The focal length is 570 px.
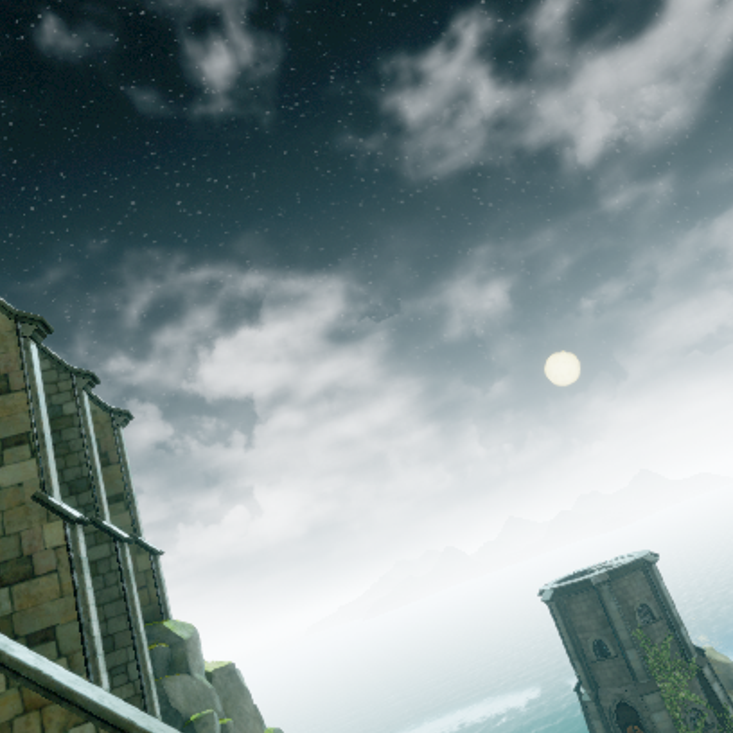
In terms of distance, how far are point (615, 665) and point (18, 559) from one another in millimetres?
28438

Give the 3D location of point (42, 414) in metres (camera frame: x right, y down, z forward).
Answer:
(-9.30, 1.47, 17.08)

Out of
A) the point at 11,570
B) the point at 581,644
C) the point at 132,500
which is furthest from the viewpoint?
the point at 581,644

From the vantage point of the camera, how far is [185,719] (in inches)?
779

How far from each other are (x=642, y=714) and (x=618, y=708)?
4.25ft

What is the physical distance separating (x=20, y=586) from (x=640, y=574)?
2934cm

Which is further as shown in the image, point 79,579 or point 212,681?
point 212,681

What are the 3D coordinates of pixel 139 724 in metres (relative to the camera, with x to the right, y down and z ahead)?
(-4.10, 6.57, 10.37)

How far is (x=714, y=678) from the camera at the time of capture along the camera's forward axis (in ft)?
93.5

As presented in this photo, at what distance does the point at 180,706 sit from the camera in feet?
65.0

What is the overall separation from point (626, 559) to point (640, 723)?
8.57m

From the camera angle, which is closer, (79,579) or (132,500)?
(79,579)

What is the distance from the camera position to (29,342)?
17.9 m

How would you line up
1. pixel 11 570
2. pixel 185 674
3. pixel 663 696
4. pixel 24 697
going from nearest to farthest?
pixel 24 697
pixel 11 570
pixel 185 674
pixel 663 696

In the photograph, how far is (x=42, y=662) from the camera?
11122mm

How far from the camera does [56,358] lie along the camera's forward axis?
22.0m

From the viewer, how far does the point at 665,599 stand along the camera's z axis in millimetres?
29919

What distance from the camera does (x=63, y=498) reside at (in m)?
20.0

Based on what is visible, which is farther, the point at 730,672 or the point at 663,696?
the point at 730,672

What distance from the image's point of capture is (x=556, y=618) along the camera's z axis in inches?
1333

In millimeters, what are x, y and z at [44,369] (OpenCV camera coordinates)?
(-11780, 217, 21853)

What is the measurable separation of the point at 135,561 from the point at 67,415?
21.8ft

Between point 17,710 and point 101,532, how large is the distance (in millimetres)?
9651
